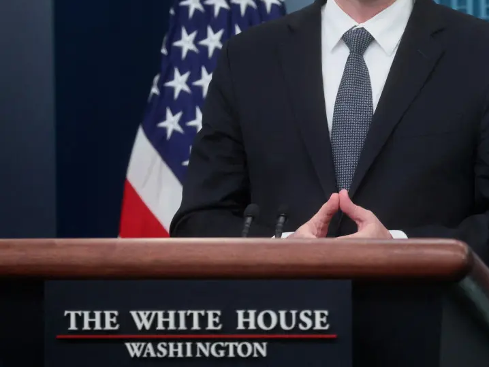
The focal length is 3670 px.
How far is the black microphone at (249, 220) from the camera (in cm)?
497.0
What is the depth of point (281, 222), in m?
4.93
